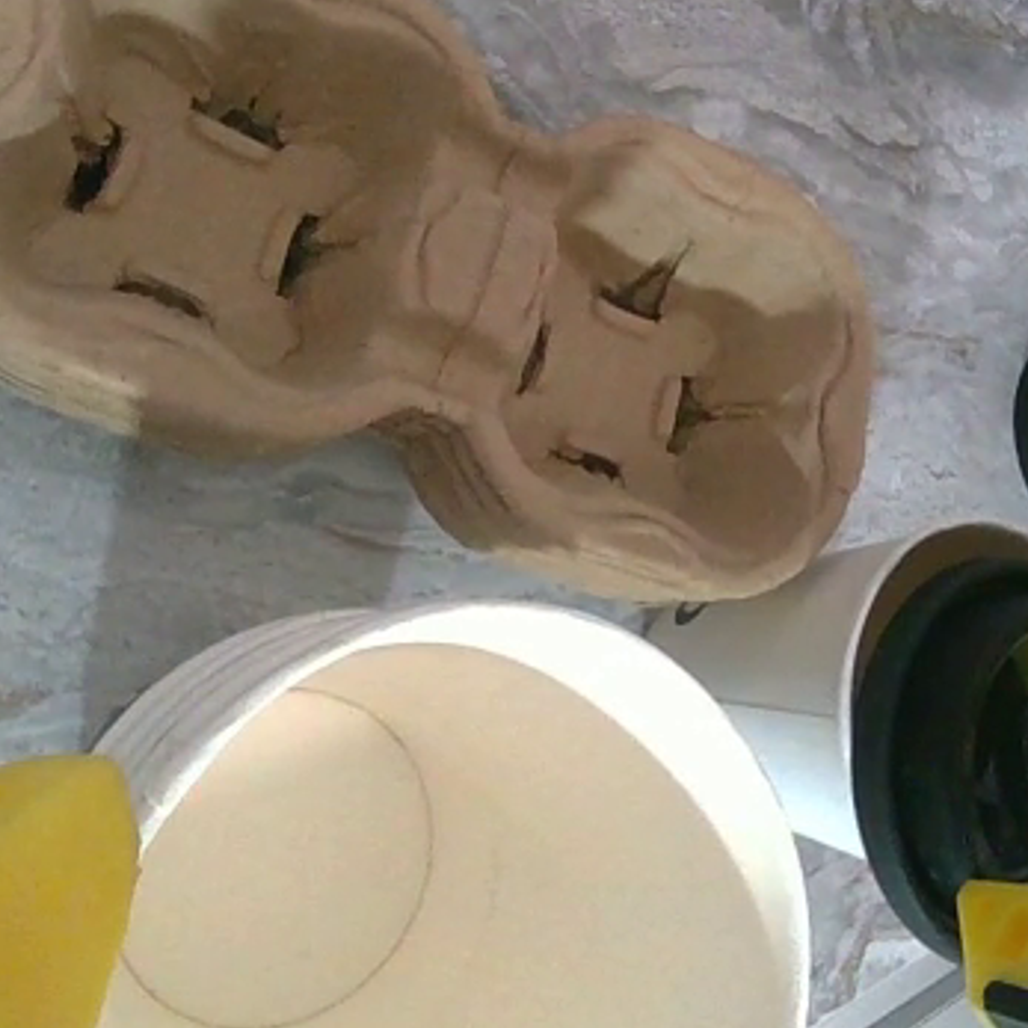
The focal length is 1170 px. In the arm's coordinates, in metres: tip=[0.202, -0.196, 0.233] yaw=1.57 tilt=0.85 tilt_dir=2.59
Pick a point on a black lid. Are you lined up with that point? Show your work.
Black lid: pixel (1014, 724)
Spot straight below the gripper: (230, 735)
Offset right in the picture ≈ 0.148 m
Offset up in the picture ≈ 0.001 m
Picture right, in the arm's axes = (cos(yaw), sin(yaw)) = (cos(1.57), sin(1.57)) = (0.001, 1.000)
Picture up, in the arm's axes = (-sin(yaw), cos(yaw)) = (-1.000, 0.001)
Move = offset right * picture right + offset up * picture up = 0.148 * (0.001, 1.000) + 0.001 * (-1.000, 0.001) = (-0.001, 0.148) m
New position = tip + move = (0.202, -0.196) + (-0.001, 0.148) = (0.201, -0.048) m
Length of the move = sqrt((-0.001)^2 + 0.148^2) = 0.148 m
Lined up (within 0.02 m)? 0.148 >= 0.02, so no
